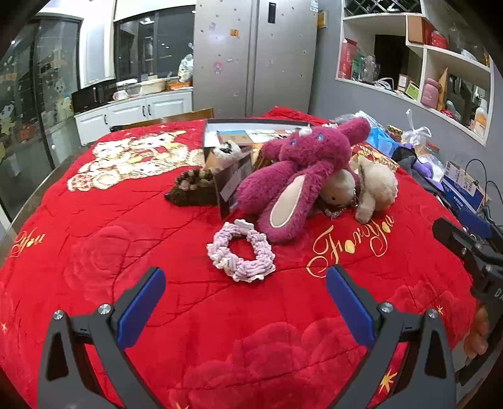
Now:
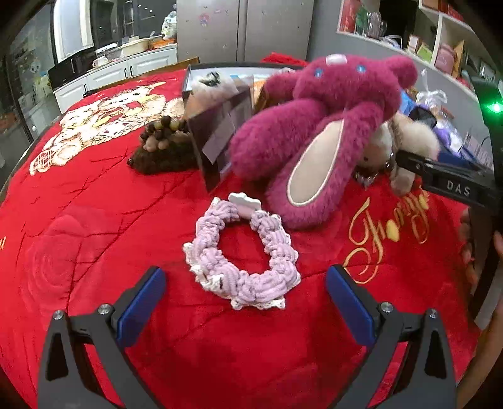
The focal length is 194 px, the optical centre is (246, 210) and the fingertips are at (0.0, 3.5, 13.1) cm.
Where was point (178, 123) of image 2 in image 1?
[204, 174]
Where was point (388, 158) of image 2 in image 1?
[351, 196]
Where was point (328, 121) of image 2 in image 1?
[296, 175]
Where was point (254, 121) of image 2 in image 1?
[251, 177]
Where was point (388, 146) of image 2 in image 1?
[350, 187]
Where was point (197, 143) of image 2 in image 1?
[218, 189]
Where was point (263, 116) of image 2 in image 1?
[256, 174]
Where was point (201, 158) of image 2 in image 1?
[219, 198]
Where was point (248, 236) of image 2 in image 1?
[245, 245]
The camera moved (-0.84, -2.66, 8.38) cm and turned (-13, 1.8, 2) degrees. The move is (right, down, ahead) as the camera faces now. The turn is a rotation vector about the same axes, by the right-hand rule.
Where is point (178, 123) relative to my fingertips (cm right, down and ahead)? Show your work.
In image 1: (204, 174)
Lens distortion: too large to triangulate
Estimated depth: about 13.7 cm
Right of the camera: about -5.5 cm
Down from the camera: about -6.9 cm
Offset = (right, down, depth) - fingertips = (-5.5, -6.9, 13.7) - (0.0, 3.5, 13.1) = (-5.5, -10.4, 0.6) cm
Is that point where the fingertips would close? no
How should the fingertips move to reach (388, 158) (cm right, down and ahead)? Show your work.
In image 1: (351, 196)
Lens distortion: too large to triangulate
Estimated depth: about 16.5 cm
Right of the camera: about 15.6 cm
Down from the camera: about -5.7 cm
Offset = (right, down, depth) - fingertips = (15.6, -5.7, 16.5) - (0.0, 3.5, 13.1) = (15.6, -9.2, 3.4) cm
Is that point where the fingertips would close? no
